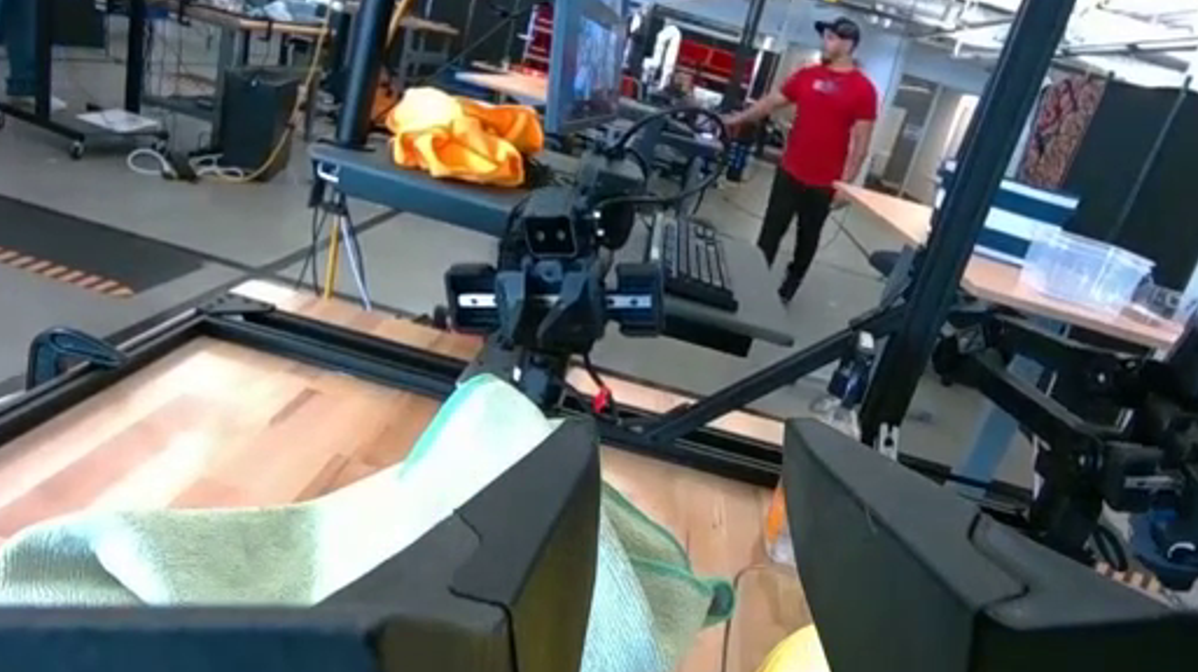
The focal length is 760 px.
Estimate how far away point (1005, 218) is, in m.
2.531
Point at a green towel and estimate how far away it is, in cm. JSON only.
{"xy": [176, 556], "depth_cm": 33.5}
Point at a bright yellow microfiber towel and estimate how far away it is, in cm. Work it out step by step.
Location: (461, 136)
Endpoints: (385, 123), (532, 151)
Apparent size = sqrt((532 - 385)^2 + (151 - 123)^2) = 150 px
Real size ≈ 23.7 cm
Distance from the camera = focal length * real size / apparent size = 760 * 23.7 / 150 = 120.1 cm
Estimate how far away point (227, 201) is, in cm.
404.4
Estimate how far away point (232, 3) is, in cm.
474.7
